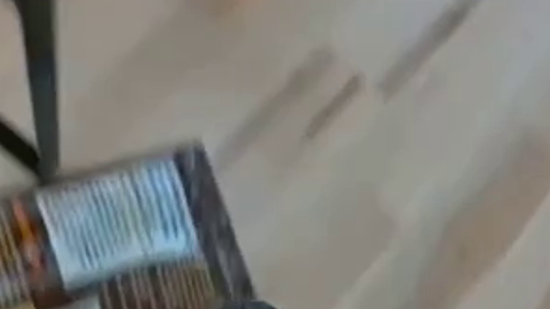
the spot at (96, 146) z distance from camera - 25.8 centimetres
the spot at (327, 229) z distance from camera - 28.1 centimetres
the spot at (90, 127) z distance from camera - 25.9 centimetres
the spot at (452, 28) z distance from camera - 33.8 centimetres
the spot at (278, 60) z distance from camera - 30.0 centimetres
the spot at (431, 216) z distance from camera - 30.1 centimetres
